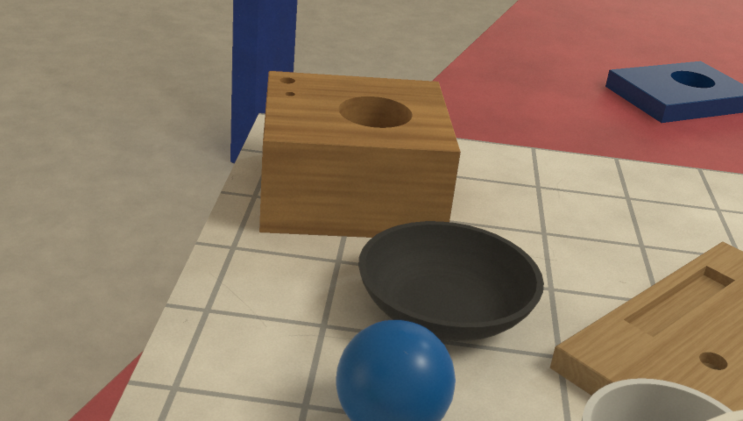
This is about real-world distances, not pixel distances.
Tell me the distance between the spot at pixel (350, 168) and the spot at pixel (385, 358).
5 in
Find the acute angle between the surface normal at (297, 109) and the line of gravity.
0°
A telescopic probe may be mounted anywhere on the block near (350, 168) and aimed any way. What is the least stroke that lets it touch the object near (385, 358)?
4 in
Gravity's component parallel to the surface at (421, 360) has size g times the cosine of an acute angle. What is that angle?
54°
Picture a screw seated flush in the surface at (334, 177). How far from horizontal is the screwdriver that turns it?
0°
